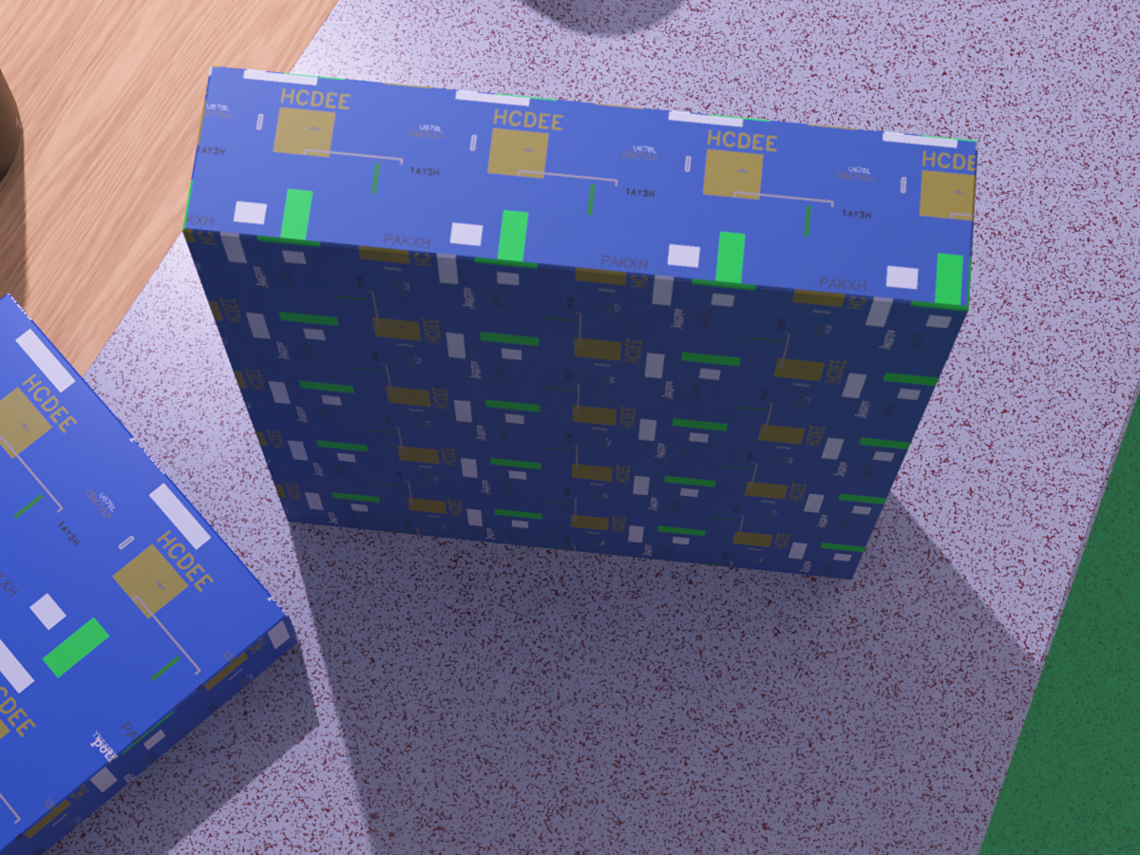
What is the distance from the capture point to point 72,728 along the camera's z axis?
884 mm

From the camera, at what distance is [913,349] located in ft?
2.33

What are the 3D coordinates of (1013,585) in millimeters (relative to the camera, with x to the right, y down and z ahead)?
(172, 61, 947)

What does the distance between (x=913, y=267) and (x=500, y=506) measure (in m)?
0.27

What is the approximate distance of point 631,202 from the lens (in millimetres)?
686

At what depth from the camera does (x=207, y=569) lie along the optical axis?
90.4cm

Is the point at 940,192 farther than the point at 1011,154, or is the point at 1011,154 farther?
the point at 1011,154

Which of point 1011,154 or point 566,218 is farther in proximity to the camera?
point 1011,154

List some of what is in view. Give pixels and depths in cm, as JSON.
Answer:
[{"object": "box", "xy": [578, 314], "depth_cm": 71.2}]

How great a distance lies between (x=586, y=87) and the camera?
1.01 m

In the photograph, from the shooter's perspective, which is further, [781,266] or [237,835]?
[237,835]

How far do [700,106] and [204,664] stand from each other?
12.30 inches

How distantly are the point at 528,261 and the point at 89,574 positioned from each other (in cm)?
29.5

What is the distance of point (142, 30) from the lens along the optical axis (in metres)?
1.02

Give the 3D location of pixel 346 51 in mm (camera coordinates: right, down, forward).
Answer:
(-93, -157, 1019)

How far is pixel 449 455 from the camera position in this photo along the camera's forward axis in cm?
85.1

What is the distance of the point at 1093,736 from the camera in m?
1.58

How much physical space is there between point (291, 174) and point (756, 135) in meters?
0.13
